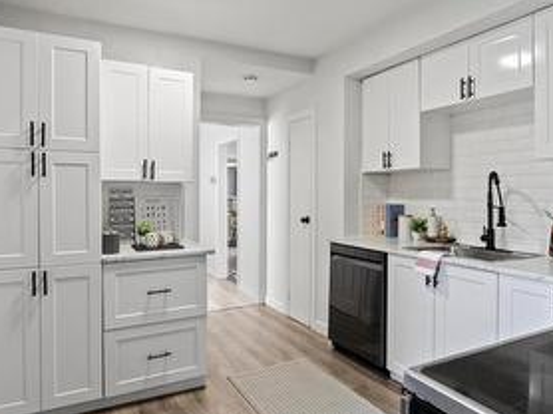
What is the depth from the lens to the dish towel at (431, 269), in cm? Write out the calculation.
Edges: (429, 251), (429, 287)
Real span parallel to the image plane ≈ 22.1 cm
Apparent span = 287 − 251 = 36 px
Focal length ≈ 440 px
Distance = focal length × real span / apparent span = 440 × 22.1 / 36 = 270.1 cm
